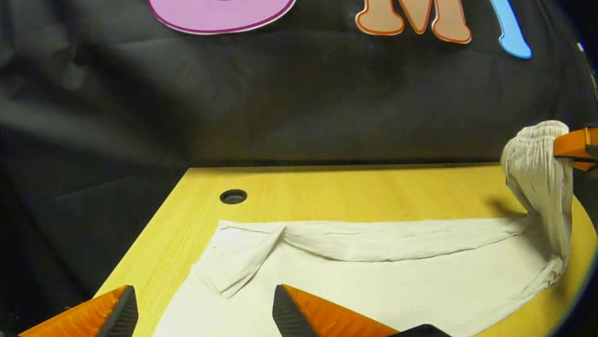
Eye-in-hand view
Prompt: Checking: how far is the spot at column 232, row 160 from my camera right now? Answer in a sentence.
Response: The z-distance from the camera to the spot at column 232, row 160 is 57.9 centimetres.

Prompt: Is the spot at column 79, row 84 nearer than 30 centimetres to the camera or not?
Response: No.

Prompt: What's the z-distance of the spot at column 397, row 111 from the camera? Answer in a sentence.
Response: Along the camera's viewing axis, the spot at column 397, row 111 is 55.3 centimetres out.

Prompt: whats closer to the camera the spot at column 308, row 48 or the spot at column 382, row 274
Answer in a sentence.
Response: Weighing the spot at column 308, row 48 against the spot at column 382, row 274 for camera distance, the nearer is the spot at column 382, row 274.

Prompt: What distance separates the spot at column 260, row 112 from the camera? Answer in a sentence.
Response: The spot at column 260, row 112 has a depth from the camera of 51.4 centimetres.

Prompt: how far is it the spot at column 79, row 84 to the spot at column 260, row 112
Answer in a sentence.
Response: The distance separating the spot at column 79, row 84 and the spot at column 260, row 112 is roughly 38.1 centimetres.

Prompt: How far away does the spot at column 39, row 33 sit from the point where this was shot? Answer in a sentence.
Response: The z-distance from the camera to the spot at column 39, row 33 is 29.2 centimetres.

